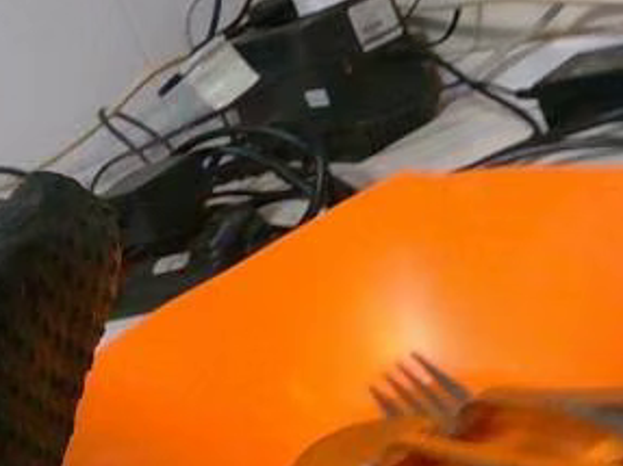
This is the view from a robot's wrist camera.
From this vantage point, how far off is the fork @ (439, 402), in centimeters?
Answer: The fork @ (439, 402) sits about 27.3 cm away.
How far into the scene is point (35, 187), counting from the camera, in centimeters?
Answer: Point (35, 187) sits about 9.3 cm away.
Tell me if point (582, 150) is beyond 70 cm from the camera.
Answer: no
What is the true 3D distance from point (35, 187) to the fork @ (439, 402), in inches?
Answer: That's roughly 7.9 in.
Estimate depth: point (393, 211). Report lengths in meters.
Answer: Looks like 0.318 m.
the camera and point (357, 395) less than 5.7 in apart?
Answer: no
